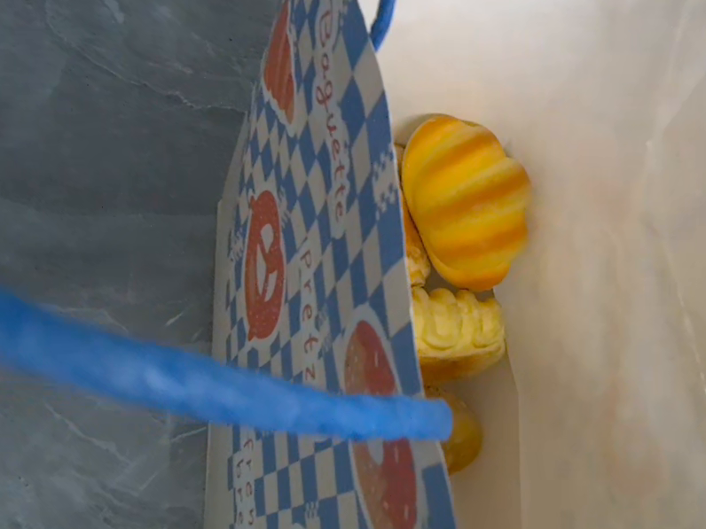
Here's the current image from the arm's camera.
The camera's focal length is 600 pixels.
The image puts the spot at pixel (390, 304) at a depth of 5 inches.
The image puts the spot at pixel (255, 150) at a depth of 9 inches.
The image puts the spot at pixel (168, 87) at a depth of 17 inches.
The image puts the spot at pixel (15, 232) at a depth of 15 inches.
